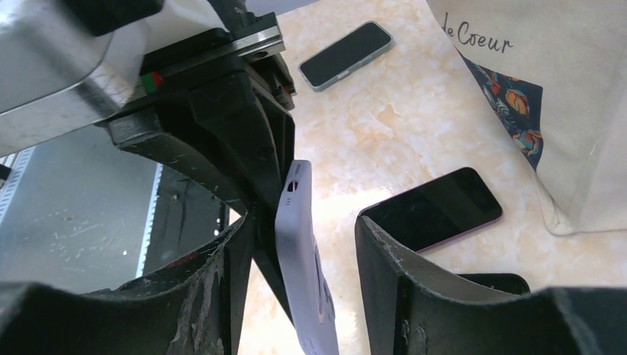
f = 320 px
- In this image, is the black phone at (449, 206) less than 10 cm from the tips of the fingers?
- No
